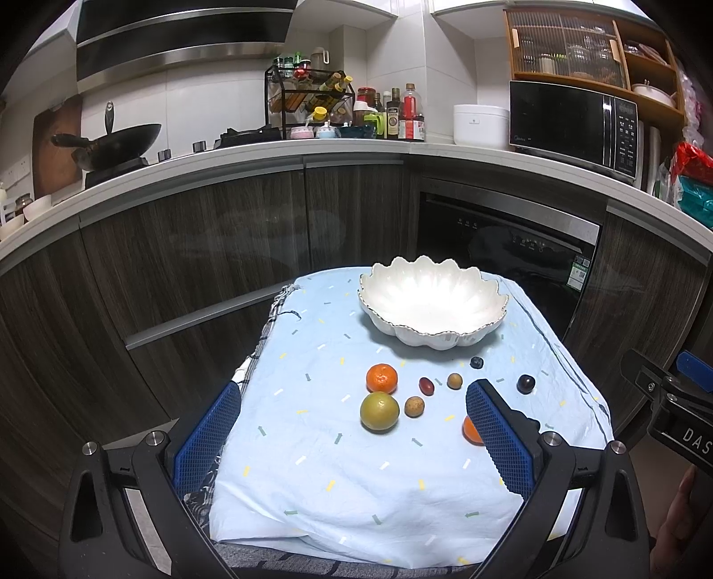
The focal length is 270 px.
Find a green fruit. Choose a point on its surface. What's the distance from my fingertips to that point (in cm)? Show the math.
Where the fingertips would meet: pixel (350, 375), depth ≈ 13.1 cm
Green fruit: pixel (379, 409), depth ≈ 29.8 cm
Forward = object depth - fingertip depth = 29.8 - 13.1 = 16.7 cm
Right of the fingertips ≈ 3.4 cm
Down from the fingertips ≈ 8.6 cm
Total distance = √(forward² + right² + down²) = √(16.7² + 3.4² + 8.6²) = 19.1 cm
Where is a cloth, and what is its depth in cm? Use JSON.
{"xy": [305, 481], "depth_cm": 25.2}
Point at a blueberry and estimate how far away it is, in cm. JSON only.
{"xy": [526, 382], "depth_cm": 33.4}
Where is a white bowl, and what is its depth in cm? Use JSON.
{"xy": [439, 306], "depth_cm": 54.6}
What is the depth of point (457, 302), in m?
0.553
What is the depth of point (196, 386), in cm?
72.0
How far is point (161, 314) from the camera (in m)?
0.578
